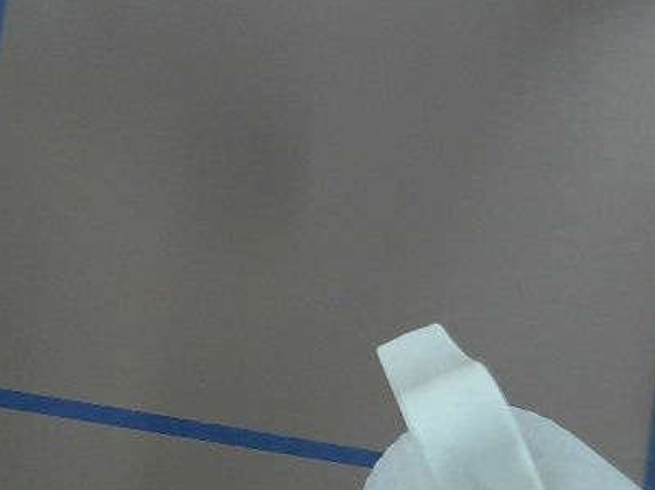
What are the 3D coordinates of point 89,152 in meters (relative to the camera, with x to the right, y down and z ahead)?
(-0.129, -0.050, 0.420)

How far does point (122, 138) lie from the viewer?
1.385 ft

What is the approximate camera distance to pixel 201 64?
427mm

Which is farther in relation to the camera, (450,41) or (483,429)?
(450,41)

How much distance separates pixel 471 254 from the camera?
16.97 inches

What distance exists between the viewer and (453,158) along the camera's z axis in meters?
0.434

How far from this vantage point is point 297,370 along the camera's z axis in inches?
16.55

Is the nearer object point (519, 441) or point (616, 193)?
point (519, 441)

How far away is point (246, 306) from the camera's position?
421 millimetres

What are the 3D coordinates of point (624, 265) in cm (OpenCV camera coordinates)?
(16.9, 1.2, 43.6)

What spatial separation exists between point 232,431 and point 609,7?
32.1 centimetres

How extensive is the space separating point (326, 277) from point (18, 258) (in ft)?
0.548

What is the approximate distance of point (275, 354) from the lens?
420 millimetres

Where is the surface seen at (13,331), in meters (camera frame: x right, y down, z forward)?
(-0.169, 0.047, 0.412)

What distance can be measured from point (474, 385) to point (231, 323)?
27.6 centimetres

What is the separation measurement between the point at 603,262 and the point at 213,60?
247mm

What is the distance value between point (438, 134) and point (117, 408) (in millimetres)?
234

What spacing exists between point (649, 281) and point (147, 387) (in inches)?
11.36

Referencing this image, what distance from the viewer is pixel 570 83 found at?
44.1cm

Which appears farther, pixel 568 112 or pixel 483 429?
pixel 568 112

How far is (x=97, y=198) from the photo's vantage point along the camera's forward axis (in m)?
0.419
